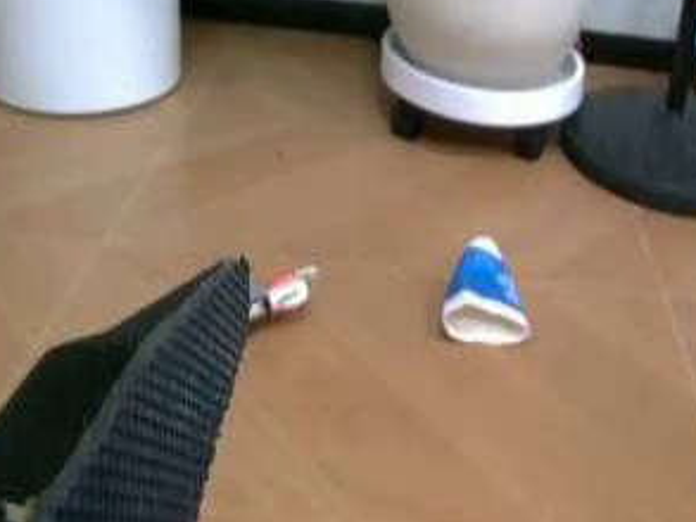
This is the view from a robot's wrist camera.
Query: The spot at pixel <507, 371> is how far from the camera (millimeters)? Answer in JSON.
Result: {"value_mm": 934}
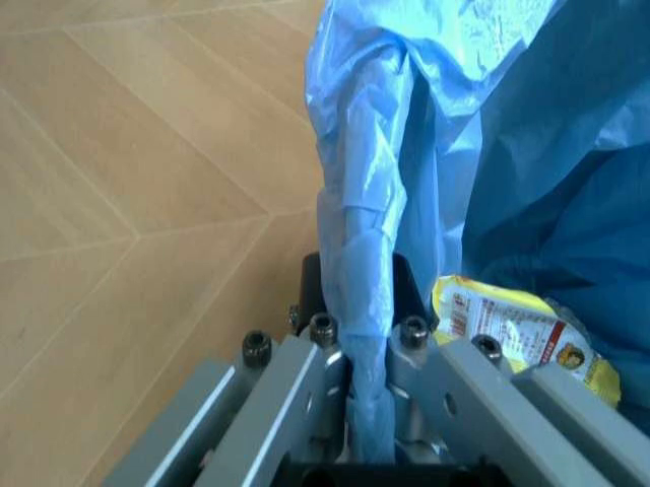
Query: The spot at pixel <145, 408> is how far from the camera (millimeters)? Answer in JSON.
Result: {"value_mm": 407}
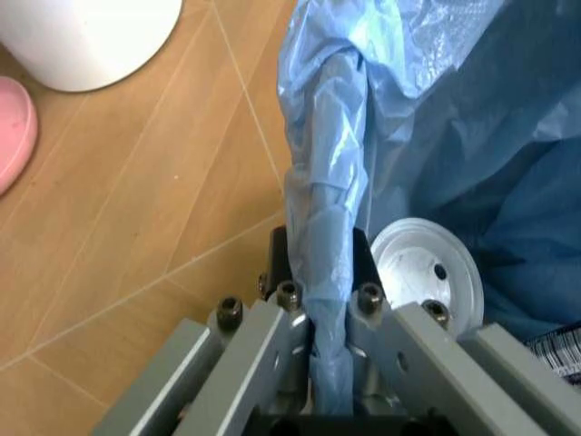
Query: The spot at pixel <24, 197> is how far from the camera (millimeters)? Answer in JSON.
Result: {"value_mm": 487}
